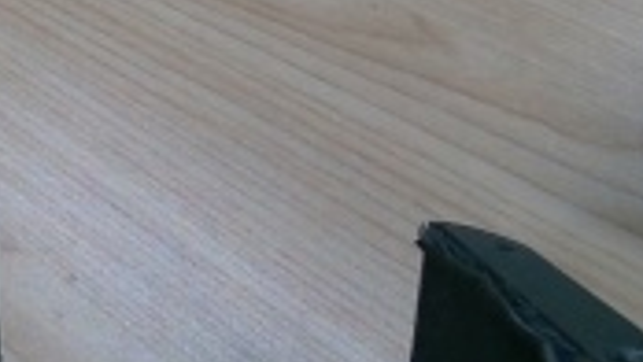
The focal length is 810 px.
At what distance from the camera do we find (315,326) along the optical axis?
149mm

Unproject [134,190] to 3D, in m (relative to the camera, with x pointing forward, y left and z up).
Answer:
(0.160, 0.038, -0.002)

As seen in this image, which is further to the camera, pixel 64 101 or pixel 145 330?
pixel 64 101

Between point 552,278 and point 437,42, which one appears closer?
point 552,278

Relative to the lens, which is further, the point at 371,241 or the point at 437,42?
the point at 437,42

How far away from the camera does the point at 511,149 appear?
0.566 ft

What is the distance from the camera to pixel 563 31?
19.0 cm

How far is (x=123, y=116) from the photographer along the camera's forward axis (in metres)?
0.170

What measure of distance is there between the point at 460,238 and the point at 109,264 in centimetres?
7.8

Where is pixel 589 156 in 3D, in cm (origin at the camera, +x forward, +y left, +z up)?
(17.3, -5.1, 0.4)

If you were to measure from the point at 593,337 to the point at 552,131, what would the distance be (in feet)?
0.336

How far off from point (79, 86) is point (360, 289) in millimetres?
76

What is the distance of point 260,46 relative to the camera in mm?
183

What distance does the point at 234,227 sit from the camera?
158mm

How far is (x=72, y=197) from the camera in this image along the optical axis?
15.8 cm

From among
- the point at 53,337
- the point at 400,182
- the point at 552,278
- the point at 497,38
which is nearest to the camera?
the point at 552,278

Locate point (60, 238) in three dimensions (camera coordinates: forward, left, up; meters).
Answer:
(0.153, 0.051, -0.011)

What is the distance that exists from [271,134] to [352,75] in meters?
0.023

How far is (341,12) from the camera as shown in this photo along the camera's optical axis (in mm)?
189

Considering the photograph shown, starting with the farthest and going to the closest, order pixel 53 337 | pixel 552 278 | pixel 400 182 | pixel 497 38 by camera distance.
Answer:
pixel 497 38 > pixel 400 182 > pixel 53 337 > pixel 552 278

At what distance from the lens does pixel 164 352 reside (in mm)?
143

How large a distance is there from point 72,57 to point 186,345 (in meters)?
0.075

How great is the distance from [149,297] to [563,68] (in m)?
0.099
